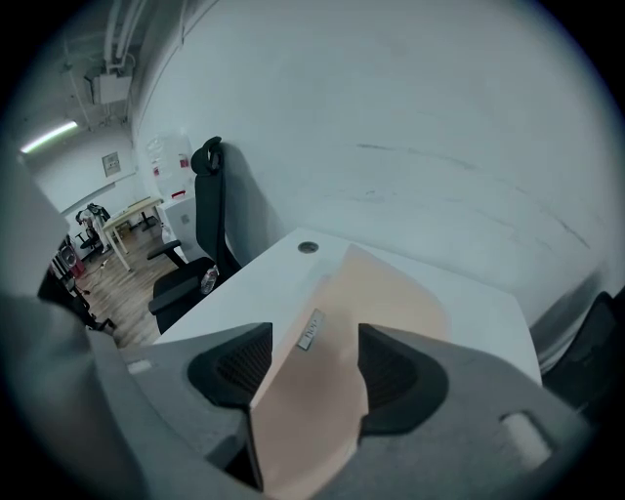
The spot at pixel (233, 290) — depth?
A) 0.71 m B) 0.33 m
B)
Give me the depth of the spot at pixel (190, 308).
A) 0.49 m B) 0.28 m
A)
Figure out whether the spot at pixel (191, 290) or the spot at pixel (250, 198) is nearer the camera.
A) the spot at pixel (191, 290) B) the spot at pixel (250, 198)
A)
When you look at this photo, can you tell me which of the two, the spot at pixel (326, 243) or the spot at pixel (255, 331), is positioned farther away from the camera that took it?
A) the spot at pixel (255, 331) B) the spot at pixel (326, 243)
B)
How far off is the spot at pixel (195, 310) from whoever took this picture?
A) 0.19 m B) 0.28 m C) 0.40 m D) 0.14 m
B)
